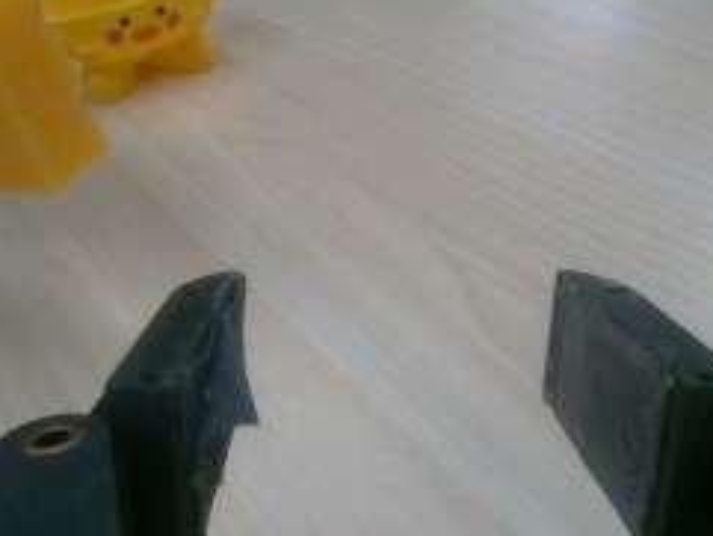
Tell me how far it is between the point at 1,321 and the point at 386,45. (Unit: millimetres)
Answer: About 276 millimeters.
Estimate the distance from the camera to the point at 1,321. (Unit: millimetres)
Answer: About 265 millimeters.
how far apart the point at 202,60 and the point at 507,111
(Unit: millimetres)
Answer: About 194 millimeters.
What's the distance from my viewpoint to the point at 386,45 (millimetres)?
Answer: About 410 millimeters.
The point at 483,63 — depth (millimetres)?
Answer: About 384 millimeters.
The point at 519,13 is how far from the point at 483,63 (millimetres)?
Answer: About 72 millimeters.
